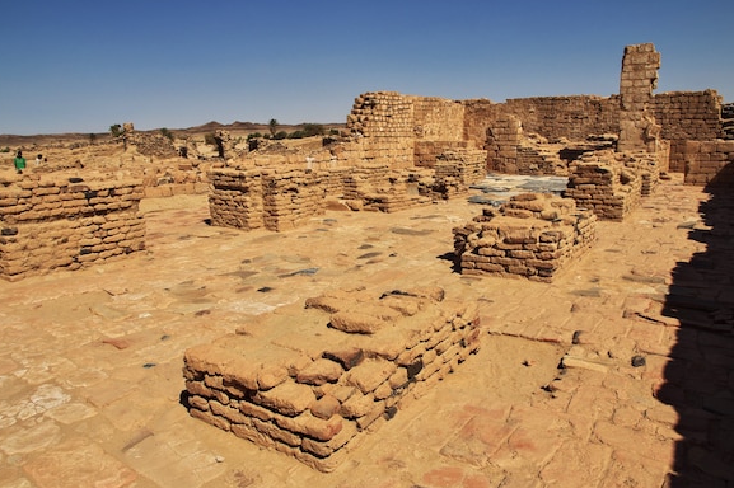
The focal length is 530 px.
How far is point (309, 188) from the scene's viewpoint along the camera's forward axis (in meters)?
11.7

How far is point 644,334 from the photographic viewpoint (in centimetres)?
489

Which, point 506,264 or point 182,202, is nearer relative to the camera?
point 506,264

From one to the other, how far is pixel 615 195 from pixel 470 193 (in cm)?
510

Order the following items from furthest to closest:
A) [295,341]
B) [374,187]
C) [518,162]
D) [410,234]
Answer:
[518,162], [374,187], [410,234], [295,341]

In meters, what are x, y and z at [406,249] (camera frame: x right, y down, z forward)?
(0.67, 0.10, 8.92)

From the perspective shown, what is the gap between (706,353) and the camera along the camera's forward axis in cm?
448

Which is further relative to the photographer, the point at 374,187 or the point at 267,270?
the point at 374,187

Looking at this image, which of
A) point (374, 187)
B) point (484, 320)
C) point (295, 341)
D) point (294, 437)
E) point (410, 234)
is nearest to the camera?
point (294, 437)

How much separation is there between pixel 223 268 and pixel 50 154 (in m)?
26.0

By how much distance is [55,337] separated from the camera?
5290 millimetres

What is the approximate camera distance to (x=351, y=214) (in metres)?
12.6

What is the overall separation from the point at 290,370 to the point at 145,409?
127 cm

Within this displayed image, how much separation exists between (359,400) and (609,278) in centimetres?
477

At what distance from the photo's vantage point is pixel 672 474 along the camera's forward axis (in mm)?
2885

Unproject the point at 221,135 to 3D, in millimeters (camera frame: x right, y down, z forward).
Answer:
(-6992, -5248, 25654)

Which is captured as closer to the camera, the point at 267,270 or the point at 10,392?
the point at 10,392

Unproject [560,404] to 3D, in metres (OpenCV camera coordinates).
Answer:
(1.37, 1.14, 3.71)

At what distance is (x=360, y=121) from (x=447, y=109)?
681cm

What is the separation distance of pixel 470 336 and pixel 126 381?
2.89m

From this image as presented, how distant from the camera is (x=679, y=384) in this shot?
397cm

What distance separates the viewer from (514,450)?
3.15 metres

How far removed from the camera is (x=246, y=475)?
3.03 m
